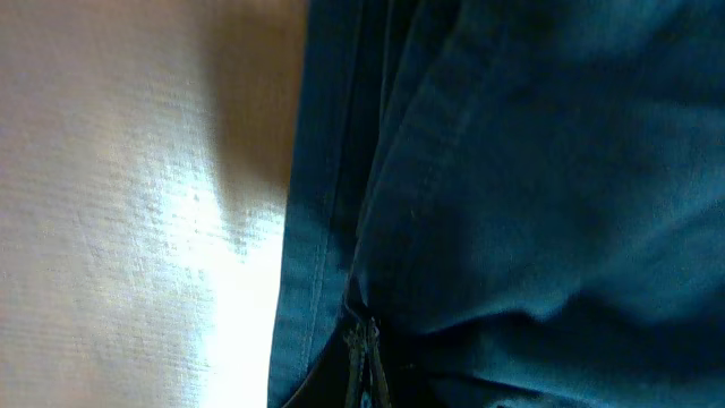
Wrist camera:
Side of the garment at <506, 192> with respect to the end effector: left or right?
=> Hmm, right.
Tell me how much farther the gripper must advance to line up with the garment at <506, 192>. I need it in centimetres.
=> 3.5cm more.
